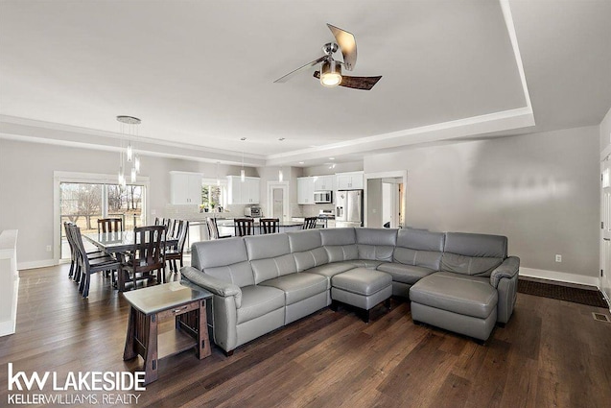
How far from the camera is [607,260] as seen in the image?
386 centimetres

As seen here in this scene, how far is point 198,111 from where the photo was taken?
4477 millimetres

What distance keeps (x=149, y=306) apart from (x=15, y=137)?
5.36m

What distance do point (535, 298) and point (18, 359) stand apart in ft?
19.5

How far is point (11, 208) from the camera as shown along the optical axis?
5511mm

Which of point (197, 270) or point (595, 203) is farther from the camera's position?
point (595, 203)

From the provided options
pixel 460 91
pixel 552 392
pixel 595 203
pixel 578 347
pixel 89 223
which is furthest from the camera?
pixel 89 223

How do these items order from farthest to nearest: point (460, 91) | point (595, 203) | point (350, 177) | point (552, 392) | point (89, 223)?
point (350, 177) > point (89, 223) > point (595, 203) > point (460, 91) > point (552, 392)

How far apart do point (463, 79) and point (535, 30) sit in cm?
138

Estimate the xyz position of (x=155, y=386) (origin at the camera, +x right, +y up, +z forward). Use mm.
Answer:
(-1125, -1369, 2130)

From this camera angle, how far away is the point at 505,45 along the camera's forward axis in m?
2.57

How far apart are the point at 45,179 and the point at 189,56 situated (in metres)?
5.32

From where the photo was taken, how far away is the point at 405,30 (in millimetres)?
2352

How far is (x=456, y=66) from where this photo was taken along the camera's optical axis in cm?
300

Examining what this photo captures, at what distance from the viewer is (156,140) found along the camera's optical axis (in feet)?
21.1

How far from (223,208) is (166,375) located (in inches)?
277

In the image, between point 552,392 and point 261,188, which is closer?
point 552,392

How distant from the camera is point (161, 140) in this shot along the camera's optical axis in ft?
21.3

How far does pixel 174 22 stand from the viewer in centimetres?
225

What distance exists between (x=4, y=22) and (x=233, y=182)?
6.69 m

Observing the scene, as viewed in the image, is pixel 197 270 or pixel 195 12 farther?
pixel 197 270

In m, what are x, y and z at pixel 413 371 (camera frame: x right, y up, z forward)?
(0.89, -1.37, 2.33)

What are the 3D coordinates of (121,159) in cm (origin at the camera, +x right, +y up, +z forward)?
(-436, 104, 671)
